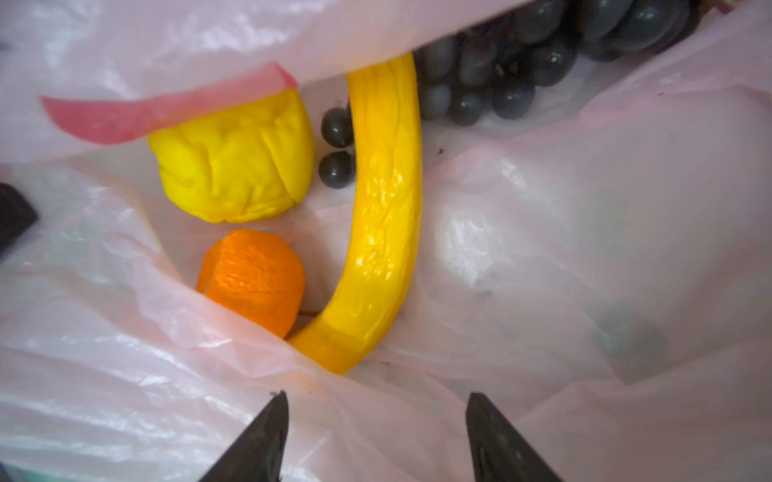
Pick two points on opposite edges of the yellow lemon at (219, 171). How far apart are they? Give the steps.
Actual size: about 6.6 cm
Opposite edges: (164, 189), (313, 142)
Size in pixels = sqrt((313 - 164)^2 + (189 - 142)^2) = 156 px
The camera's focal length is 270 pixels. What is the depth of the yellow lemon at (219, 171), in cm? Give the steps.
Depth = focal length * actual size / size in pixels = 270 * 6.6 / 156 = 11.4 cm
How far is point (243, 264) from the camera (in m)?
0.120
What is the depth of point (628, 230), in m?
0.120
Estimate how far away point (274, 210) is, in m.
0.133
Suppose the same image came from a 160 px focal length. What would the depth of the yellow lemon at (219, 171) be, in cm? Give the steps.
Depth = focal length * actual size / size in pixels = 160 * 6.6 / 156 = 6.8 cm
